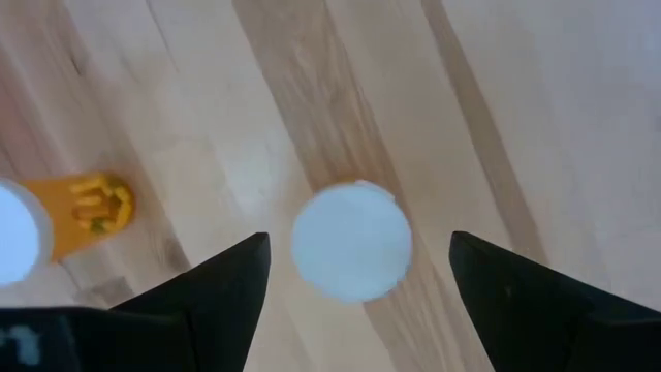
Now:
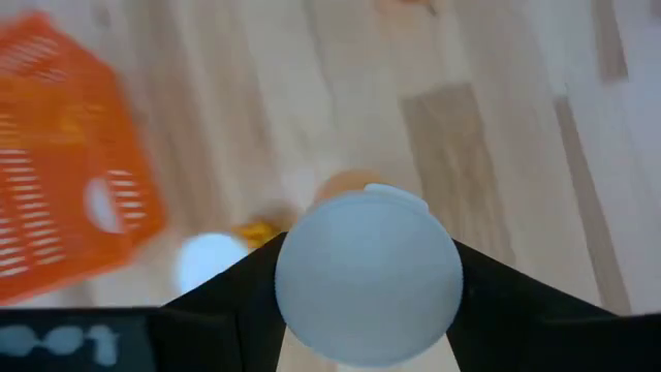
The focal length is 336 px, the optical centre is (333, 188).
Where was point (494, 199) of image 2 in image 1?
[359, 103]
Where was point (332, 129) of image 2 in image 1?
[160, 51]
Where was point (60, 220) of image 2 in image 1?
out of view
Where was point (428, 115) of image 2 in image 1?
[265, 13]
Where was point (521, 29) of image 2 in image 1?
out of view
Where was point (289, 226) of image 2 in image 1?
[138, 176]
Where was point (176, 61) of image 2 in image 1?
out of view
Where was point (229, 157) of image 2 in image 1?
[51, 106]
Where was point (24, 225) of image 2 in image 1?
out of view
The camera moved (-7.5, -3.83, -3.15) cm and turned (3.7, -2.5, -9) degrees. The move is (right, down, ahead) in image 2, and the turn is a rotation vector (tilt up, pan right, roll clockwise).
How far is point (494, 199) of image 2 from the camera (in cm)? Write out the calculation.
In image 1: (359, 103)
Lens distortion: small
Corrected for the turn = (359, 103) rotated by (-3.7, 2.5, 9) degrees = (385, 131)
Parallax in x = 385 - 494 = -109 px
Pixels from centre = 385 - 333 = 52 px
Depth = (focal length * move right - pixels from centre * move ahead) / parallax = (336 * (-7.5) - 52 * (-3.15)) / (-109) = (-2520 - (-163.8)) / (-109) = -2356.2 / (-109) = 21.6 cm
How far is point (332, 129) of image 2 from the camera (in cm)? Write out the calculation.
In image 1: (160, 51)
Lens distortion: small
Corrected for the turn = (160, 51) rotated by (-3.7, 2.5, 9) degrees = (203, 55)
Parallax in x = 203 - 332 = -129 px
Pixels from centre = 203 - 333 = -130 px
Depth = (focal length * move right - pixels from centre * move ahead) / parallax = (336 * (-7.5) - (-130) * (-3.15)) / (-129) = (-2520 - 409.5) / (-129) = -2929.5 / (-129) = 22.7 cm
